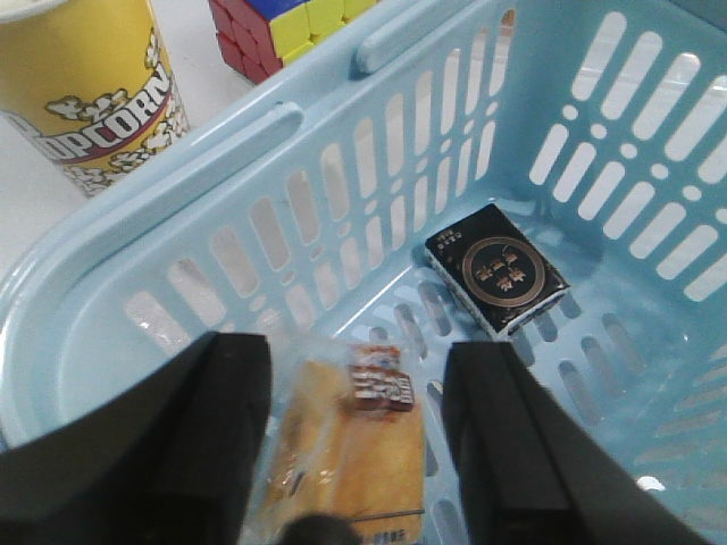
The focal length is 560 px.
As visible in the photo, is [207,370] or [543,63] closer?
[207,370]

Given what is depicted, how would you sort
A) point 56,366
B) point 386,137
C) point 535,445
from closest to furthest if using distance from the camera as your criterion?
point 535,445
point 56,366
point 386,137

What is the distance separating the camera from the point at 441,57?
9.88 inches

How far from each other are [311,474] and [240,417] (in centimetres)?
16.6

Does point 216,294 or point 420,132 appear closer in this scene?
point 216,294

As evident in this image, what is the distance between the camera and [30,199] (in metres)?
0.407

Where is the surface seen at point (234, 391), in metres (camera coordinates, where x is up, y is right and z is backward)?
(-0.025, -0.022, -0.096)

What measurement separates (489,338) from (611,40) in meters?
0.176

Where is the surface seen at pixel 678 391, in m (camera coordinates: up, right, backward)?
(-0.081, 0.176, -0.315)

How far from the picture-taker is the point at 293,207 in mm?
241

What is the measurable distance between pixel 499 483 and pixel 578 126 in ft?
0.922

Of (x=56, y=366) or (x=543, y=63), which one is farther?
(x=543, y=63)

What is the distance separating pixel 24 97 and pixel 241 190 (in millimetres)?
158

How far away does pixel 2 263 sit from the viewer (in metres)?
0.382

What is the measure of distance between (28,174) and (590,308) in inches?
16.02

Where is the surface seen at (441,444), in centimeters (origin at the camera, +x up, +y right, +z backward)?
(-11.0, 4.3, -31.3)

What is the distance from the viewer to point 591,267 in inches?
14.36

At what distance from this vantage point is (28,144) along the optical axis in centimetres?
43.1

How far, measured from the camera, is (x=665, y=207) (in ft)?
1.007

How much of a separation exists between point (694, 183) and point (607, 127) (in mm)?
52

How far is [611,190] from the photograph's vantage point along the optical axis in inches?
13.24

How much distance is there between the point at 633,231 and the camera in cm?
33.3

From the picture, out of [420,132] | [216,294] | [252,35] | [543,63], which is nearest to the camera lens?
[216,294]
